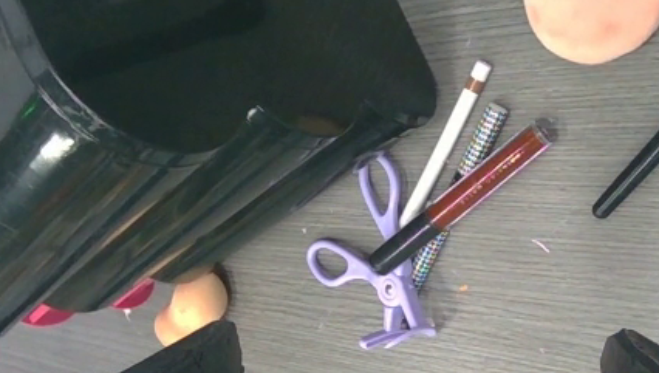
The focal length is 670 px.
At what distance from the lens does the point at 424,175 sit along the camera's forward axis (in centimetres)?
32.6

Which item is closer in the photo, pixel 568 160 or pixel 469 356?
pixel 568 160

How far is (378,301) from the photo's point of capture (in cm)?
36.3

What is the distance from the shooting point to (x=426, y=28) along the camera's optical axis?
32.1 cm

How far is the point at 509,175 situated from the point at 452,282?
67mm

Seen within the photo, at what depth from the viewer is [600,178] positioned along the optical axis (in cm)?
27.5

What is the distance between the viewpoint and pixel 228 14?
8.77 inches

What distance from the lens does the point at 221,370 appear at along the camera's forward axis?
137 millimetres

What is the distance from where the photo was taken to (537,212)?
29.6 cm

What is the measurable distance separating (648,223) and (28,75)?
226 millimetres

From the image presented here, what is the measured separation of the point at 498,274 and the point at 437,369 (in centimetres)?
6.7

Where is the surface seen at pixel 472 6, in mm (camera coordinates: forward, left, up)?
(305, -65, 80)

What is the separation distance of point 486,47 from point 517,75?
20mm

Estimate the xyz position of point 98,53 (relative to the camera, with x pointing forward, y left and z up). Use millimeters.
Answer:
(185, 57, 33)

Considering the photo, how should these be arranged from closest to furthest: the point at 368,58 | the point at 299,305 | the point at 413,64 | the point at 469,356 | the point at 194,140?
the point at 194,140, the point at 368,58, the point at 413,64, the point at 469,356, the point at 299,305

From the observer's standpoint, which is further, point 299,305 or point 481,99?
point 299,305

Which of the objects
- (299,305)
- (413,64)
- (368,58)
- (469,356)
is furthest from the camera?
(299,305)

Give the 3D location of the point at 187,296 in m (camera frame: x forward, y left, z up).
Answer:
(0.421, 0.085, -0.068)

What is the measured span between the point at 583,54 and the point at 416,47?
0.077m

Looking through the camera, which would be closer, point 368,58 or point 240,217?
point 368,58

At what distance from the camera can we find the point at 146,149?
191 millimetres

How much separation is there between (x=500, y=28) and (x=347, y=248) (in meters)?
0.139

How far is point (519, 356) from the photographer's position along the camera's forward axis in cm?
31.1
